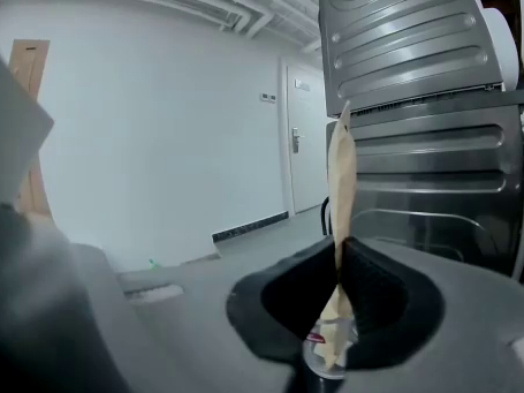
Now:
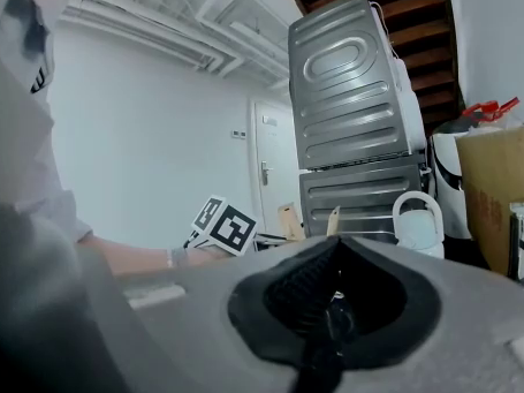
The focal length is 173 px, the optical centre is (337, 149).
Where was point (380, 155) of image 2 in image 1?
[455, 88]
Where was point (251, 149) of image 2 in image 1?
[281, 114]
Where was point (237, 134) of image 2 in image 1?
[266, 97]
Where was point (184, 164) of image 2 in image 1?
[209, 126]
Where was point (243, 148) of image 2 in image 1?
[273, 112]
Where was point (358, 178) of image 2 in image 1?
[422, 124]
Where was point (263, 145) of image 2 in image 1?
[294, 111]
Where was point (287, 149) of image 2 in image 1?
[320, 116]
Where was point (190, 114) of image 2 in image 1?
[216, 75]
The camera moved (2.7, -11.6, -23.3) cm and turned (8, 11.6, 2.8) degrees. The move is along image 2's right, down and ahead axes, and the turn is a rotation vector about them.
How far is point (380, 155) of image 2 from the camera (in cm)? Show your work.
In image 1: (455, 88)
Lens distortion: too large to triangulate
Estimated depth ~ 61.8 cm
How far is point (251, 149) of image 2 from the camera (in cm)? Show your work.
In image 1: (281, 114)
Lens distortion: too large to triangulate
Estimated depth ~ 220.2 cm
